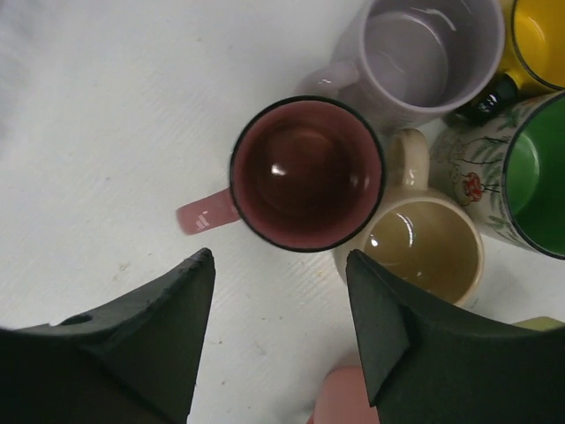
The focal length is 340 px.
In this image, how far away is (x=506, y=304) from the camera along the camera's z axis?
323mm

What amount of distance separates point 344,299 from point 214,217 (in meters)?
0.171

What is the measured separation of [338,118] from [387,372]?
14.1 cm

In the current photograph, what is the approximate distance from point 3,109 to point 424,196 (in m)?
0.353

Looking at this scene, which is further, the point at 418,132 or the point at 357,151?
the point at 418,132

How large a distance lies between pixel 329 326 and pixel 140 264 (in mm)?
186

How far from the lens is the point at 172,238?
31.3 centimetres

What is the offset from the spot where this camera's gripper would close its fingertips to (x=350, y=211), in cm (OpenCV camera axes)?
(4.4, -1.9, 6.7)

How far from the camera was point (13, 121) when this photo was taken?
11.75 inches

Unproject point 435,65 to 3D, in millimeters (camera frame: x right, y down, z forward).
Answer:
(129, -126, 290)

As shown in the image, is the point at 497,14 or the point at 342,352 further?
the point at 342,352

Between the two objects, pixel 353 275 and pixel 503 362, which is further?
pixel 353 275

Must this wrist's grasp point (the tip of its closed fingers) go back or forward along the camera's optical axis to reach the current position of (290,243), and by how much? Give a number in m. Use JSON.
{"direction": "forward", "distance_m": 0.047}

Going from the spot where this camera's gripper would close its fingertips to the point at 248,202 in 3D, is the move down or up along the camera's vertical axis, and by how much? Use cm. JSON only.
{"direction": "up", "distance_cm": 2.5}

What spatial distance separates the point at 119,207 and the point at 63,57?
135 millimetres

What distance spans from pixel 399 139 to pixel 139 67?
224mm

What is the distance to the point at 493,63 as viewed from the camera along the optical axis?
21.2 centimetres

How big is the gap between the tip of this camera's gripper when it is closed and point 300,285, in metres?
0.178

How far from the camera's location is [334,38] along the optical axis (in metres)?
0.290

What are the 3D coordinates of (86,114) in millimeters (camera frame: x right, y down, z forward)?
(-173, -87, 298)

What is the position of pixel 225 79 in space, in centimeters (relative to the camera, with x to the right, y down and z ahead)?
(-5.0, -11.6, 29.5)

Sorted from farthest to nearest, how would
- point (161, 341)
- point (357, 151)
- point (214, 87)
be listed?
point (214, 87)
point (357, 151)
point (161, 341)

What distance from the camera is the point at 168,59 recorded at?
0.958 ft

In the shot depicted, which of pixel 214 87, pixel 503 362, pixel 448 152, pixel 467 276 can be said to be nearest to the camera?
pixel 503 362

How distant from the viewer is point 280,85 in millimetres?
295

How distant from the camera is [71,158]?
0.303 meters

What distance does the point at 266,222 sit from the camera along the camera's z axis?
0.210 metres
